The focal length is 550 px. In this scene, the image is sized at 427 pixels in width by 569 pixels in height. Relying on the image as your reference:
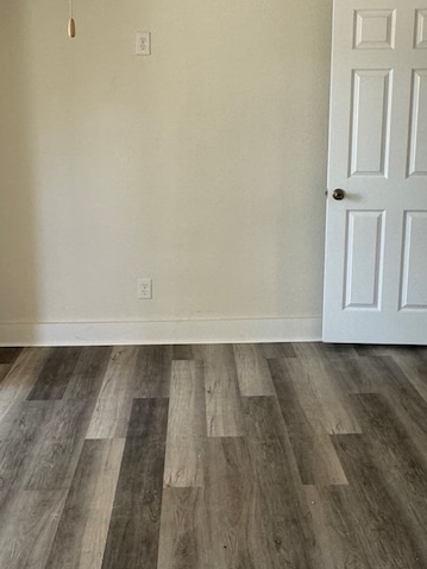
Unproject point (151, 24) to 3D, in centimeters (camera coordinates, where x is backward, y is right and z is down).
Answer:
(-290, -34, -145)

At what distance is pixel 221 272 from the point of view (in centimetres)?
337

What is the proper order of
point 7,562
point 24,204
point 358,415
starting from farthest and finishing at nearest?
point 24,204 > point 358,415 > point 7,562

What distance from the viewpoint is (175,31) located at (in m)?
2.92

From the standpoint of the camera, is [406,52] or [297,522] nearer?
[297,522]

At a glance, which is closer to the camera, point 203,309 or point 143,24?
point 143,24

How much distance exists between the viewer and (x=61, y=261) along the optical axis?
10.9ft

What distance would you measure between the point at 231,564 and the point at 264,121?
7.24 feet

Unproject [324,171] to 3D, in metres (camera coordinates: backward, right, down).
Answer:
(-3.20, 0.65, -0.67)

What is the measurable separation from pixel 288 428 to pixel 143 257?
1.33 metres

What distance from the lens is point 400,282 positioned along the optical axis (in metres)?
3.24

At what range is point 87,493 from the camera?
2206mm

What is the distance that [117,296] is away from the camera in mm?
3392

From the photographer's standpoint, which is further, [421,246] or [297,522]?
[421,246]

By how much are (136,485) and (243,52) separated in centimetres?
225

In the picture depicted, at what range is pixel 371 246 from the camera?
3.18 m

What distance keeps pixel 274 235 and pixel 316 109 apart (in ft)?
2.56

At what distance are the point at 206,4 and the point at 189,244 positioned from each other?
1.38 m

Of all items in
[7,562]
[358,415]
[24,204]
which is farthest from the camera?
[24,204]

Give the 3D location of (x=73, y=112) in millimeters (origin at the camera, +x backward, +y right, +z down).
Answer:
(-3042, -805, -991)

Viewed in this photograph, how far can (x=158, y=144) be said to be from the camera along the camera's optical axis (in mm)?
3105

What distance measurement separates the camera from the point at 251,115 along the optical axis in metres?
3.08

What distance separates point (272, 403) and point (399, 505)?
2.64ft
